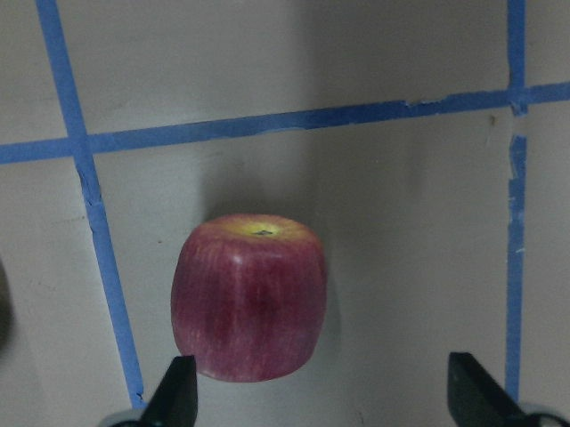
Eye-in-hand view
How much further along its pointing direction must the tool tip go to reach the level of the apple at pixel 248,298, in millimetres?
12 millimetres
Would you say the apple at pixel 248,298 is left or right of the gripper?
Left
